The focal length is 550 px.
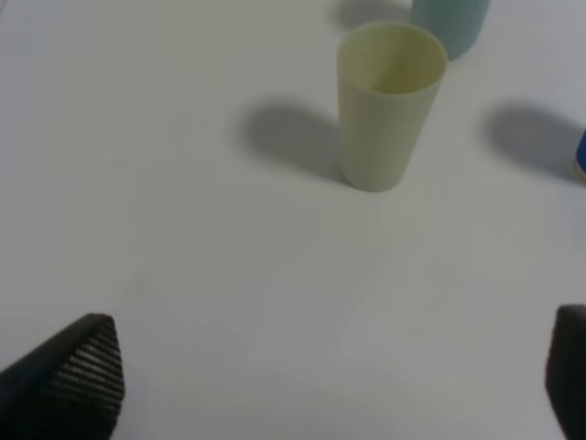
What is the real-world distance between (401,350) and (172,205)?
0.171 meters

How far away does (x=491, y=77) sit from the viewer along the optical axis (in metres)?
0.447

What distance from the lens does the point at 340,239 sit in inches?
13.67

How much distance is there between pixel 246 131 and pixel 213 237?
0.099m

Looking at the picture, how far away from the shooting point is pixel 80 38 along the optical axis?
0.473 metres

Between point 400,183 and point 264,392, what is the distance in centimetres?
17.0

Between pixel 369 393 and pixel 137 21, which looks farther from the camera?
pixel 137 21

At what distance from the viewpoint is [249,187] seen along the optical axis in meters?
0.373

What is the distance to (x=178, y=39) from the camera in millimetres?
474

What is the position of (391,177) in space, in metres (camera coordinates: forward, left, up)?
(0.360, -0.061, 0.030)

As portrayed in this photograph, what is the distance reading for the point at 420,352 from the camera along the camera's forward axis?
30.1 centimetres

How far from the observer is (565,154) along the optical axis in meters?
0.395

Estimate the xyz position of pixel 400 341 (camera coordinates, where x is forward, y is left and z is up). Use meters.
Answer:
(0.305, -0.056, -0.065)

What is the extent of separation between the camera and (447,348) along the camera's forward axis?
30.3 cm

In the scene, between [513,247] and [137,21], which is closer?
[513,247]

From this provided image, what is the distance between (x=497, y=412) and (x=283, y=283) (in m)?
0.132

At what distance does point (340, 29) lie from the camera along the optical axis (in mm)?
482

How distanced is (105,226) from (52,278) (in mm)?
44

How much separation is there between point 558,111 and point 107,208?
334mm

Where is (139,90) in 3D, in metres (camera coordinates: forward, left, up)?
(0.433, 0.123, 0.103)

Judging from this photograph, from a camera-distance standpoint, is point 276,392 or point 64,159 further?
point 64,159
